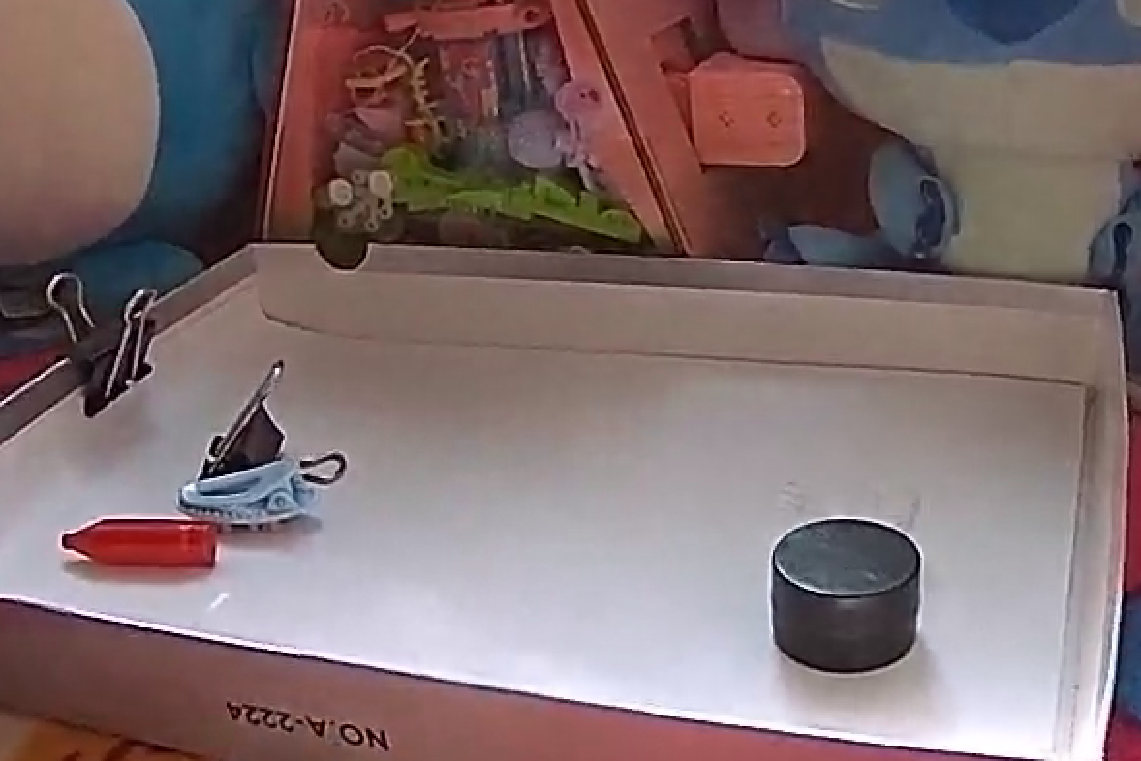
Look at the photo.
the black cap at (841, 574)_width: 3.2 centimetres
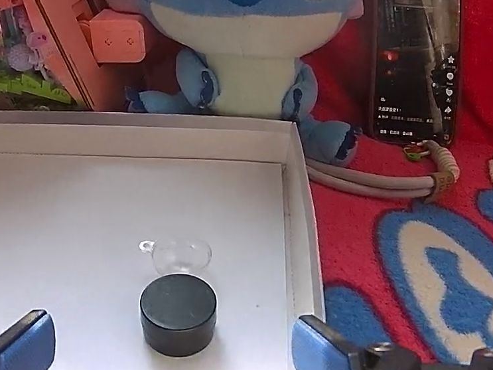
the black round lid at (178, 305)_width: 3.1 centimetres
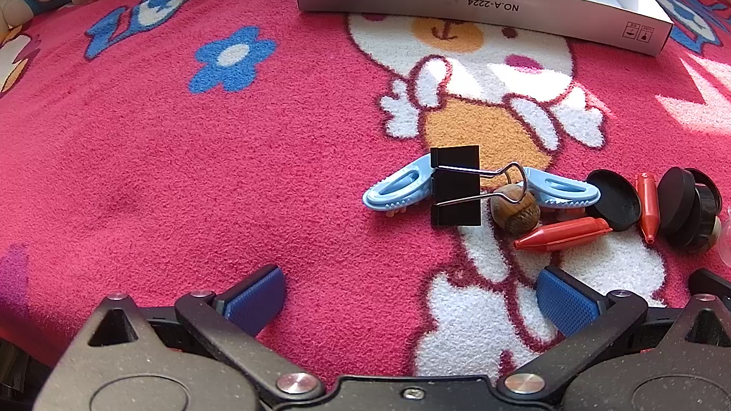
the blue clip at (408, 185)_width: 1.6 centimetres
